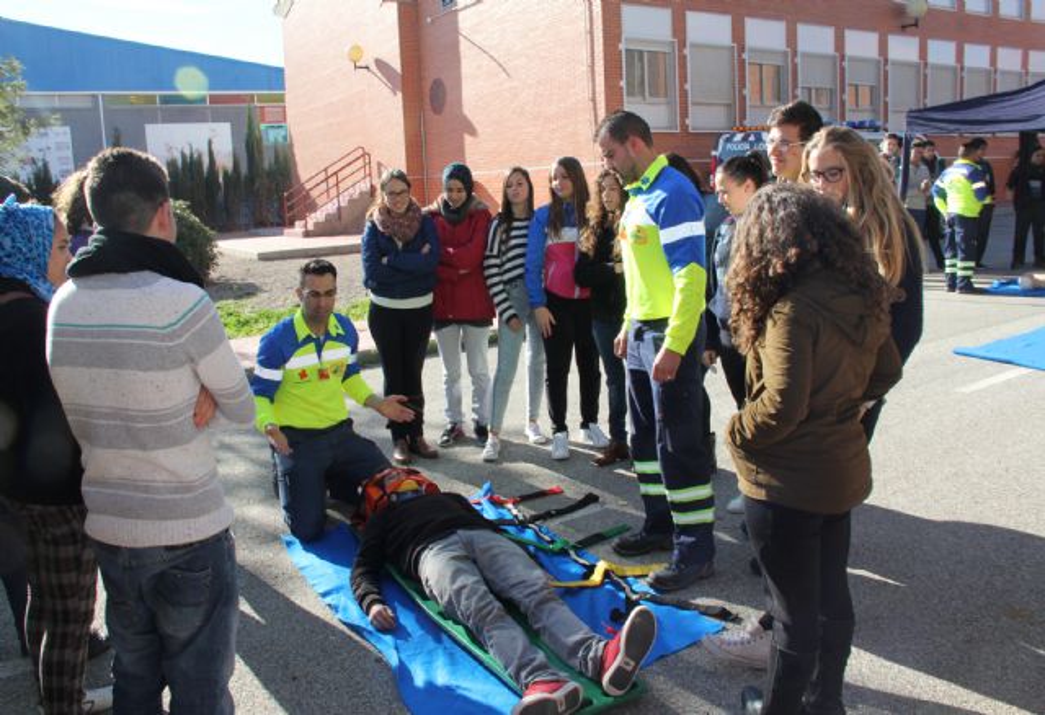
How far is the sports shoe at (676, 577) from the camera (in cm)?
405.5
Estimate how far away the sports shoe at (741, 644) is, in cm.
341.2
